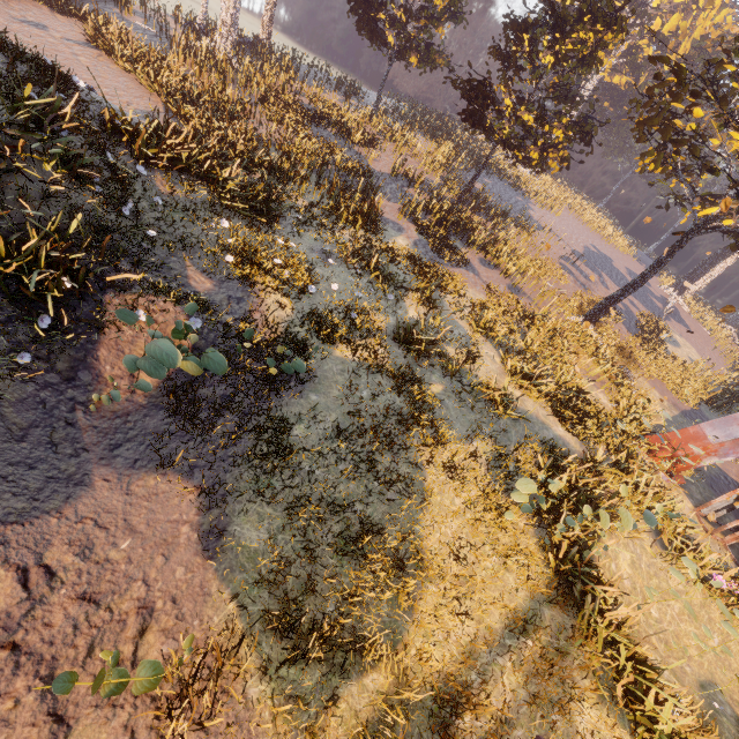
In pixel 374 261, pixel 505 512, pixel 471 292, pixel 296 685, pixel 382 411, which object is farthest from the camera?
pixel 471 292

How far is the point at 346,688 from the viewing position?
213 inches

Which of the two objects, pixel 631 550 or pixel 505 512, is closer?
pixel 505 512

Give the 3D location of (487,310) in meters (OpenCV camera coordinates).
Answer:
(5.55, -2.79, 17.33)

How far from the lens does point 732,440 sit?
1393 cm

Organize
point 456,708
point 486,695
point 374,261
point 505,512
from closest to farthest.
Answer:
point 456,708
point 486,695
point 505,512
point 374,261

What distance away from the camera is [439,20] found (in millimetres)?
25672

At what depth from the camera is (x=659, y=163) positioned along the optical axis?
58.6 ft

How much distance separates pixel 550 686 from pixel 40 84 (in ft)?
53.9

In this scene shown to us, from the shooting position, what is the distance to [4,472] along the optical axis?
17.8 feet

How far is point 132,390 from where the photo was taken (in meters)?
7.29

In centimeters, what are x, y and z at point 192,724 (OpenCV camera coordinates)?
(-214, 429, 446)

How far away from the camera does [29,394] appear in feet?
20.3

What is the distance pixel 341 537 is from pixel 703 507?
590 inches

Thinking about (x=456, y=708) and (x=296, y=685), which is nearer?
(x=296, y=685)

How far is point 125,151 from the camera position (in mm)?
10086

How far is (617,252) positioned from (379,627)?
4980cm

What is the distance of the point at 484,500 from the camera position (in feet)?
29.6

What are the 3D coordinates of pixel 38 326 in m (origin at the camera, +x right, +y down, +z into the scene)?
(-5.77, -0.76, 6.45)

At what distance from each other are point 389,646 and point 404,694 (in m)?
0.72

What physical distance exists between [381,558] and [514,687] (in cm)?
312

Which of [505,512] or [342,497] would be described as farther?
[505,512]

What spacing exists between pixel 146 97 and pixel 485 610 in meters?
24.2
